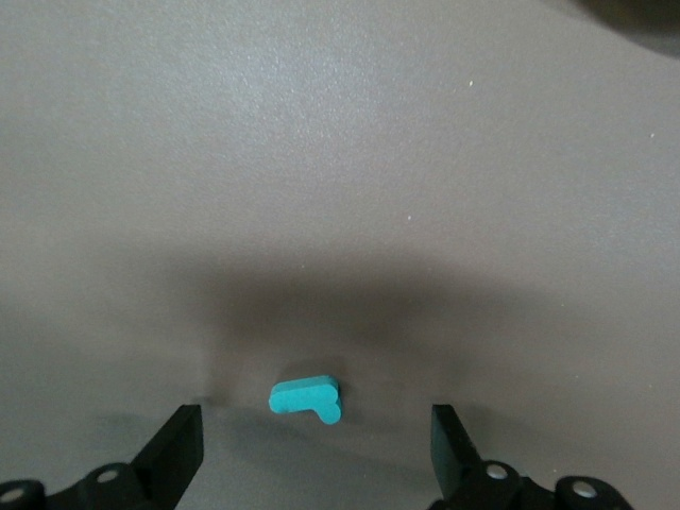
The spot at (186, 108) — depth in centimetres?
Answer:
13.8
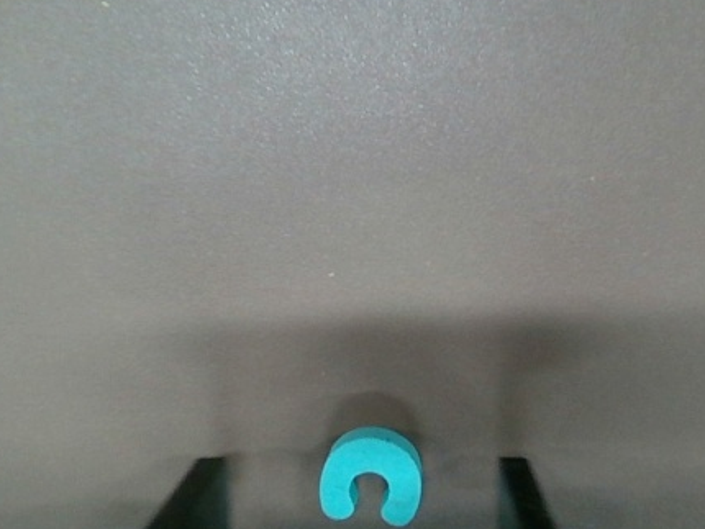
The spot at (569, 420) — depth in centimetres?
Answer:
15.3
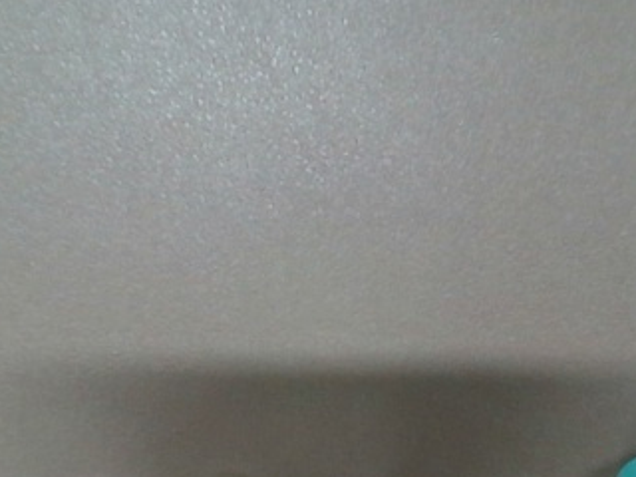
The spot at (32, 138) — depth in centimetres?
Answer:
15.1
